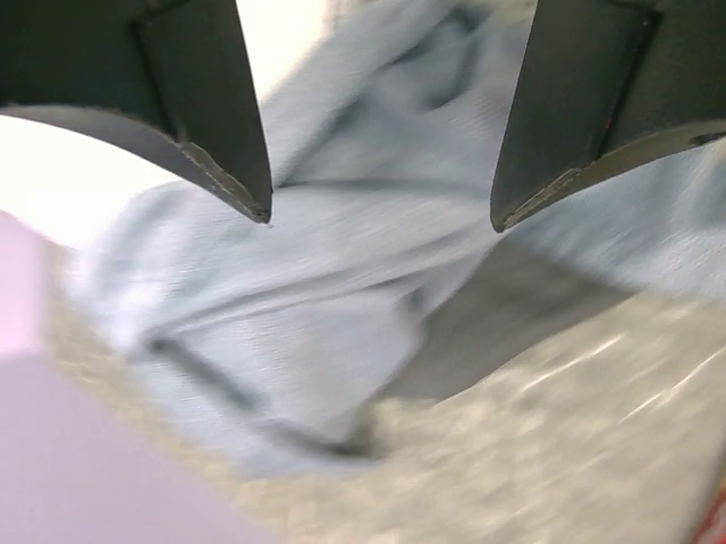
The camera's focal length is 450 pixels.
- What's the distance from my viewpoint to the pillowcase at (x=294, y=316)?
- 0.254 meters
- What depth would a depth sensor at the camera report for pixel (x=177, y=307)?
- 0.247 meters
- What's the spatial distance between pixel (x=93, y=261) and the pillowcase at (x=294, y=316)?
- 0.120 meters
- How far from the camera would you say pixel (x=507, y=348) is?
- 0.335 meters
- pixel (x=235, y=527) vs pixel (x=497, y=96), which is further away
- pixel (x=235, y=527)
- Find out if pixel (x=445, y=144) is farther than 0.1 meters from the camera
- yes
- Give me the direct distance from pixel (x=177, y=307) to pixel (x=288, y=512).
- 0.345 meters
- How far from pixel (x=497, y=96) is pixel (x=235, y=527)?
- 0.523 meters
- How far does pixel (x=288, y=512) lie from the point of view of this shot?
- 0.486 meters
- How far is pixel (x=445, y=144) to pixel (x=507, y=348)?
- 0.179 meters
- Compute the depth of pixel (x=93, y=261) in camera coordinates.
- 0.252 meters
